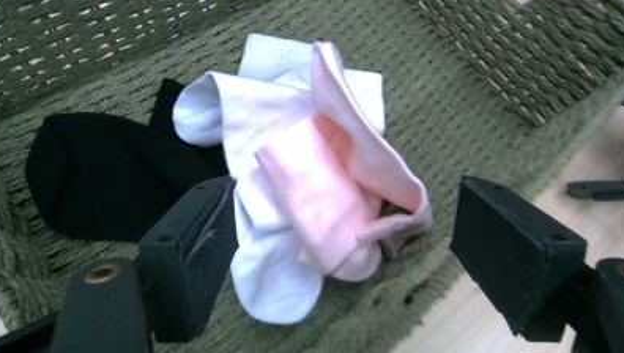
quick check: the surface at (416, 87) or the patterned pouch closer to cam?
I can't spot any patterned pouch.
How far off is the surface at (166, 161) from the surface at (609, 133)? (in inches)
Estimated: 16.1 in.
